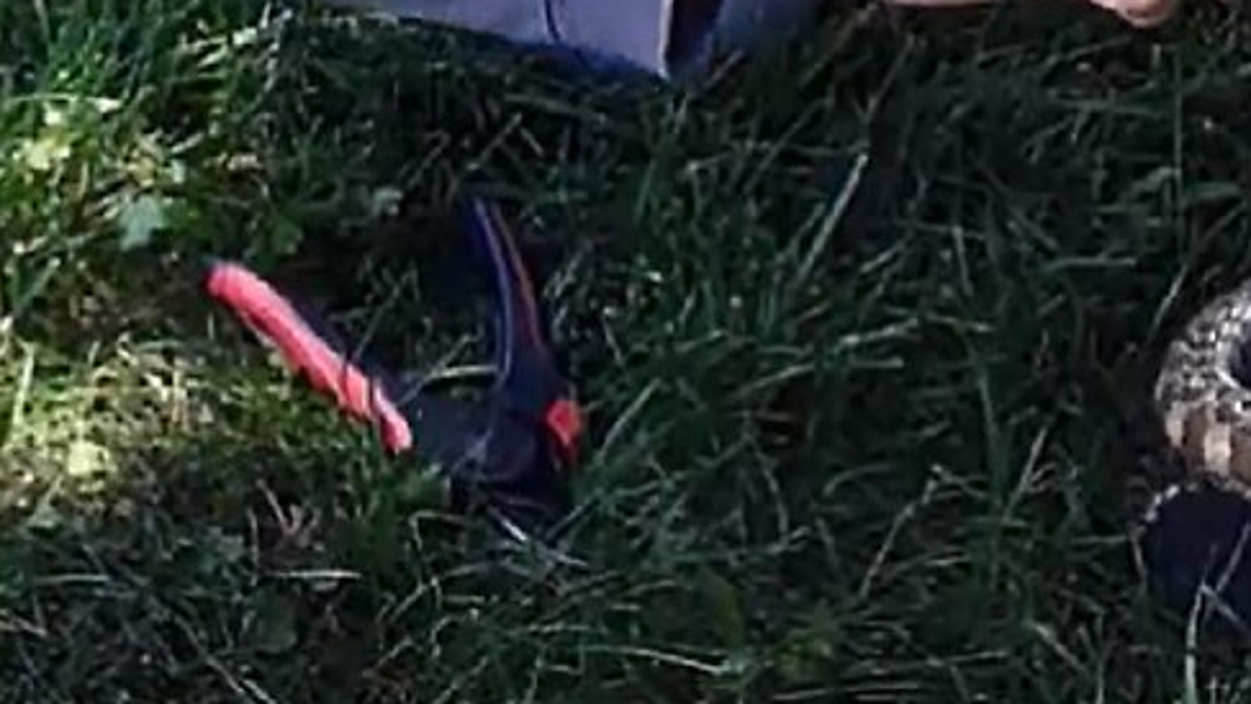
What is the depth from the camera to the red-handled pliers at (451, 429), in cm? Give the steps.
Opposite edges: (234, 262), (522, 524)
True span across the line of sight: about 16.7 cm
Apparent span = sqrt((522 - 234)^2 + (524 - 262)^2) = 389 px
Focal length: about 3760 px
Distance from the camera = focal length * true span / apparent span = 3760 * 16.7 / 389 = 161.4 cm
